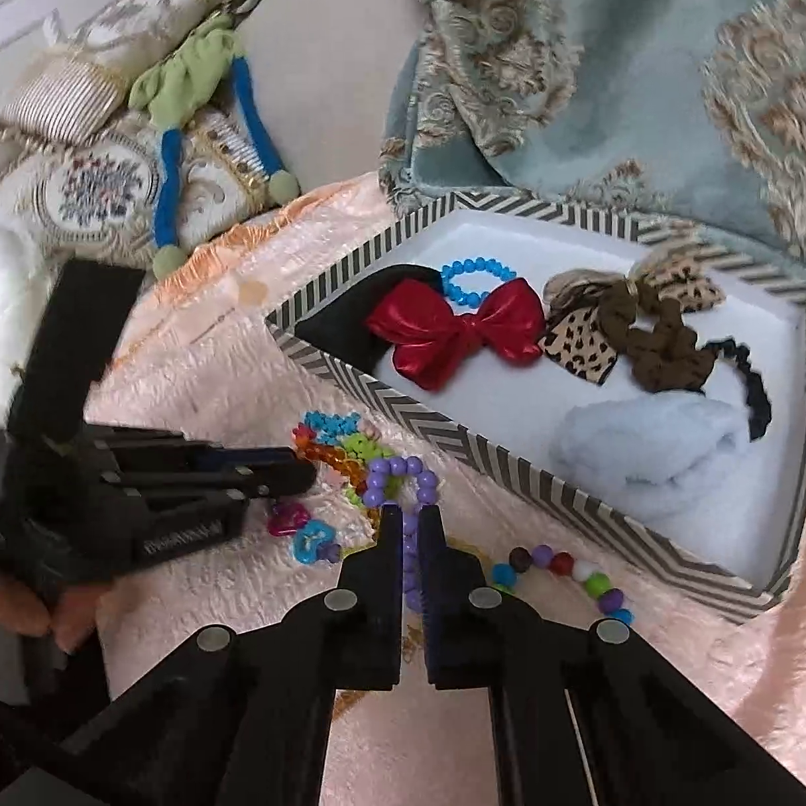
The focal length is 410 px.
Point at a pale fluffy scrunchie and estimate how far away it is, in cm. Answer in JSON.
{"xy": [652, 454], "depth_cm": 12.9}
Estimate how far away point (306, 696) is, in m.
0.056
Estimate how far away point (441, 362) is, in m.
0.229
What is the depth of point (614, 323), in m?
0.206
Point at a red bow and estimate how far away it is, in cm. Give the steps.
Location: (413, 316)
Opposite edges: (376, 335), (543, 333)
Size in pixels = √((543 - 376)² + (335 - 333)²) = 167 px
True size ≈ 10.2 cm
Distance = focal length × true size / size in pixels = 410 × 10.2 / 167 = 25.0 cm
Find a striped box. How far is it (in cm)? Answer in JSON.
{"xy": [707, 582], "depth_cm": 10.7}
